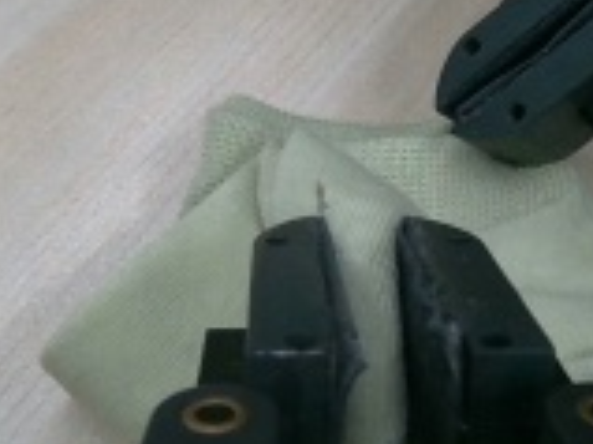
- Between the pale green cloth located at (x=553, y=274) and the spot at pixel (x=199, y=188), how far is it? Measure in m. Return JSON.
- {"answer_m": 0.059}
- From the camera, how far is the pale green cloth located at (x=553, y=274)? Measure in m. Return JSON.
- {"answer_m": 0.133}
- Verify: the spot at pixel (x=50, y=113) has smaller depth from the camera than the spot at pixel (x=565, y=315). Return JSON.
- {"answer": false}
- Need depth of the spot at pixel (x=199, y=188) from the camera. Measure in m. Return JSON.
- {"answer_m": 0.127}
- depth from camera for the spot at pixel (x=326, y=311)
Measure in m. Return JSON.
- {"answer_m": 0.084}
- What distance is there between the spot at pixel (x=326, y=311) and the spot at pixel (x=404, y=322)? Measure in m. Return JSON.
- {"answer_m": 0.020}
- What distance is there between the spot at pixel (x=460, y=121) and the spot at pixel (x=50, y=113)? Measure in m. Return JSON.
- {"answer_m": 0.075}
